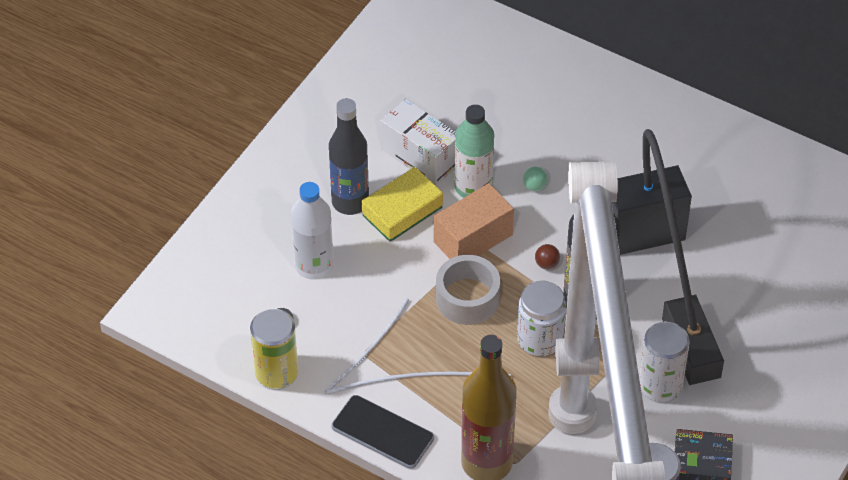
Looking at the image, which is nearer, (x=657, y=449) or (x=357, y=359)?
(x=657, y=449)

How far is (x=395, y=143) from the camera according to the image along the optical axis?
3.713 m

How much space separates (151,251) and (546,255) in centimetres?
118.1

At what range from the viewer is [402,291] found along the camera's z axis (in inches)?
141.21

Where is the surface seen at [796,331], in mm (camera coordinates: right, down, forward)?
(568, 140, 3540)

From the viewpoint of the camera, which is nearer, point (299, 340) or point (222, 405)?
point (299, 340)

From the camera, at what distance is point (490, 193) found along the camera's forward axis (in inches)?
142.23

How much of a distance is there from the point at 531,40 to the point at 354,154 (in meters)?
0.488

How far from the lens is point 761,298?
140.85 inches

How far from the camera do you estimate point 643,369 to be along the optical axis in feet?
11.239

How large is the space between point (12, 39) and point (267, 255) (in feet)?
4.731

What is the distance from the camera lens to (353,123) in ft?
11.577

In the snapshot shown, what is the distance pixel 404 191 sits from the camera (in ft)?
11.999

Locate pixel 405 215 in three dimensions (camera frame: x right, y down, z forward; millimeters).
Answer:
(-29, -38, 3628)

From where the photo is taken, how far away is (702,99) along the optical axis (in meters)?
3.822

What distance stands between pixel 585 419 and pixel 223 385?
0.545 metres

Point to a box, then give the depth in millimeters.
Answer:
(474,223), 3577 millimeters
